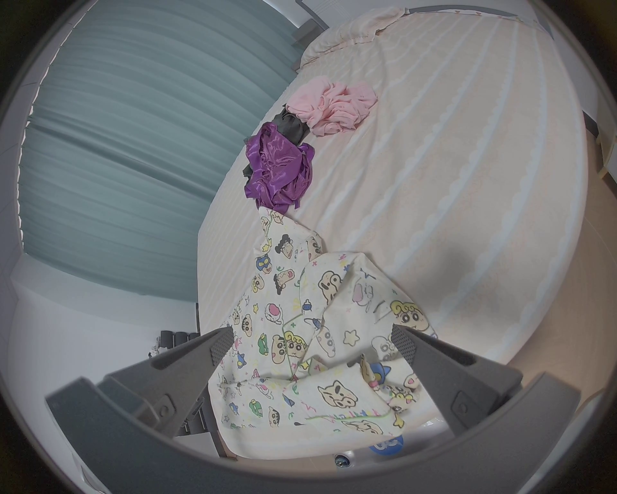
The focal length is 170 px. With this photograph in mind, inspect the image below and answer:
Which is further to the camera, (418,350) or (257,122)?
(257,122)

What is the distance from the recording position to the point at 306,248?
10.94 inches

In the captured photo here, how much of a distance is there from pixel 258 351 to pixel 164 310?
2.317 metres

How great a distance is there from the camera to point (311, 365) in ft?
0.679

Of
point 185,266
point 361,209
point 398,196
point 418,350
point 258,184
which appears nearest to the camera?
point 418,350

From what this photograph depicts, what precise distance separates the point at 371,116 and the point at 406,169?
0.178 meters

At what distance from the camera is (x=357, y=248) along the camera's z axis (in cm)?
24.2

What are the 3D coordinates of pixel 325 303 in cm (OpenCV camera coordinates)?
(2.3, 7.9, 22.6)

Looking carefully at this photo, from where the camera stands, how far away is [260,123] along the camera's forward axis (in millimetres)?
947

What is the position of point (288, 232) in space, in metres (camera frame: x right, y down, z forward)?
(-0.041, -0.031, 0.347)

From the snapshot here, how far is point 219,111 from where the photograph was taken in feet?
3.299

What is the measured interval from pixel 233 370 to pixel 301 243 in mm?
416

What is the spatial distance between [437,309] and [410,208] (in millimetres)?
130

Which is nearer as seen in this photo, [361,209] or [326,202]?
[361,209]

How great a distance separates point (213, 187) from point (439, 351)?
172.2cm

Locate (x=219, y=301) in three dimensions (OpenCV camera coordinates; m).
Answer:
(-0.329, 0.199, 0.558)

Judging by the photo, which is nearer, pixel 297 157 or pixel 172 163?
pixel 297 157

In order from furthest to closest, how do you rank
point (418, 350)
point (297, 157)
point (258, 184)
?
point (258, 184)
point (297, 157)
point (418, 350)

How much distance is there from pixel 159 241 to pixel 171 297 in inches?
36.79

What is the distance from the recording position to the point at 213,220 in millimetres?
946

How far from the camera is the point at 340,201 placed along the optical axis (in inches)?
11.30

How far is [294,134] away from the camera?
42.5cm

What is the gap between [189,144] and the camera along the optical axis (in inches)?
41.23
